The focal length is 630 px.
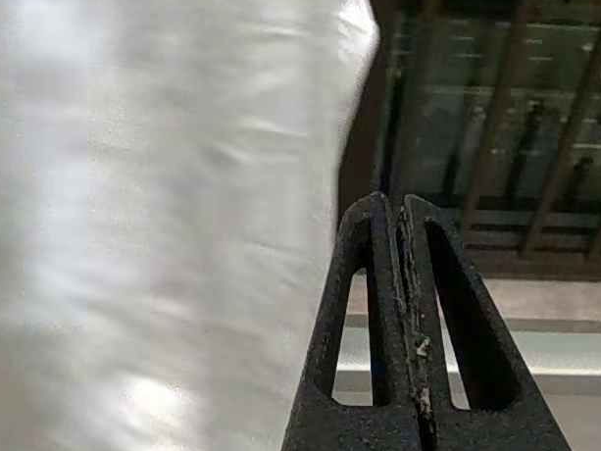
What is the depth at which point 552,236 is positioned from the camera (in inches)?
44.25

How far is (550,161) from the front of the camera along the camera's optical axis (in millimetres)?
1005

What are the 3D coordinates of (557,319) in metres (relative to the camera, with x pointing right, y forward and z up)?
(0.456, 1.095, -0.165)

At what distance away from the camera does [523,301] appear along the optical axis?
1.116 meters

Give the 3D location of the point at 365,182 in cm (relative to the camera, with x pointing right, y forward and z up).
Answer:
(11.1, 106.3, 7.2)

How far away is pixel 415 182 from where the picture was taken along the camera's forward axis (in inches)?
41.40

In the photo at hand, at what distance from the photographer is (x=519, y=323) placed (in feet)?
3.615

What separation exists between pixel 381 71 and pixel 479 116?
16.8 centimetres

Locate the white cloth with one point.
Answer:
(6,175)

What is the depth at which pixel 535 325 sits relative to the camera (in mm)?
1107

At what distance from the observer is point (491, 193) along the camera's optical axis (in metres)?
1.062

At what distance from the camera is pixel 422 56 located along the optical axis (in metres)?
0.870
